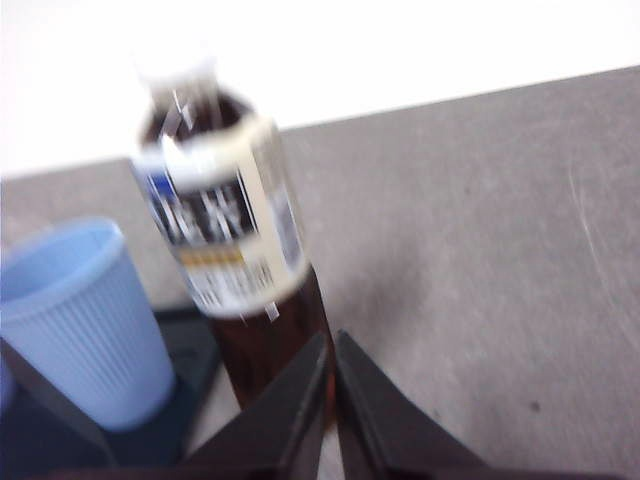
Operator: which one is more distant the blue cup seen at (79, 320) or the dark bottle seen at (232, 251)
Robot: Farther: the blue cup
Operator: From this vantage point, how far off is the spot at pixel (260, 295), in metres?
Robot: Looks like 0.201 m.
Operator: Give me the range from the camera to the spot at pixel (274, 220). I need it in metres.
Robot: 0.193 m from the camera.
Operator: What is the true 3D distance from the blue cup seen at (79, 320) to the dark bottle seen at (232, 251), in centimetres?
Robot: Approximately 10.7 cm.
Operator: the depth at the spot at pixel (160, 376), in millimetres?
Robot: The depth is 289 mm.
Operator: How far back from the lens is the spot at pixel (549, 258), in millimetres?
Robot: 335 mm or so.
